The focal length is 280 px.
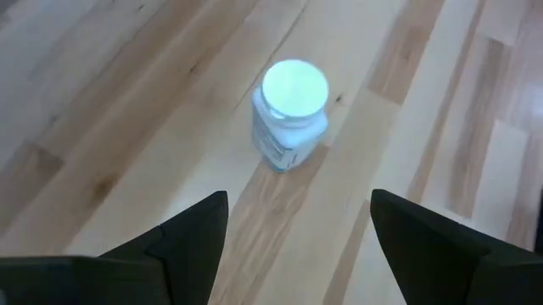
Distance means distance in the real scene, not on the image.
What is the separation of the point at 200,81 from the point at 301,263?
17.8cm

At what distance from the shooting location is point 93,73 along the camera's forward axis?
0.243 metres

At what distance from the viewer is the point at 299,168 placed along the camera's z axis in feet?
0.760

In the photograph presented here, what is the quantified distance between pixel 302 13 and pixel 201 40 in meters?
0.110

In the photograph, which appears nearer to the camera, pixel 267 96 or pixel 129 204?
pixel 267 96

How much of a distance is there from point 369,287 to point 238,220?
0.110 metres

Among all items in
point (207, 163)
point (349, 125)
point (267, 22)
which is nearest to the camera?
point (207, 163)

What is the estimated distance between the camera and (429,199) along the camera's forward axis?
0.761 ft

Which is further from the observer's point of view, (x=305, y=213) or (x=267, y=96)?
(x=305, y=213)

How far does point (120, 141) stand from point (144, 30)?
11.6cm

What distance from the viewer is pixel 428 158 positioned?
0.245 meters

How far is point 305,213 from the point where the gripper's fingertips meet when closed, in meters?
0.114

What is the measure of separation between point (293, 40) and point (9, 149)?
0.858 feet

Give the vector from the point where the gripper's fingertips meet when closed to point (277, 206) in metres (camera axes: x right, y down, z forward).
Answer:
(-0.007, 0.021, 0.109)

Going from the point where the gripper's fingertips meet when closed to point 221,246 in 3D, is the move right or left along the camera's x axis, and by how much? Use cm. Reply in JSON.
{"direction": "left", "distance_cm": 2.9}

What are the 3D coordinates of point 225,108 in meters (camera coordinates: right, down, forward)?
(-0.043, -0.041, 0.244)

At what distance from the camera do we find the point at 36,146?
217 millimetres

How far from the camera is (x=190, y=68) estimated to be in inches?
10.02

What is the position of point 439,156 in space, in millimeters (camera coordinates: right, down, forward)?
(150, 1, 247)

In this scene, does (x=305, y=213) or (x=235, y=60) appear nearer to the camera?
(x=305, y=213)

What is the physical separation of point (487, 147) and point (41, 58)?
41.5 centimetres

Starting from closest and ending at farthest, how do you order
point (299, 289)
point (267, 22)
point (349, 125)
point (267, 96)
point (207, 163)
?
point (267, 96) < point (299, 289) < point (207, 163) < point (349, 125) < point (267, 22)

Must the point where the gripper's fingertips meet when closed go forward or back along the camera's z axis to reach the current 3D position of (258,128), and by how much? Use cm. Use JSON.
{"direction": "forward", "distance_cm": 8.5}

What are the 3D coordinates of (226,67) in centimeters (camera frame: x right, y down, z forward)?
(-4.5, -8.3, 25.8)

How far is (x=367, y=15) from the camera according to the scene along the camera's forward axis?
297mm

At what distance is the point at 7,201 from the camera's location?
20.1 centimetres

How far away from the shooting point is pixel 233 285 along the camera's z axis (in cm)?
19.7
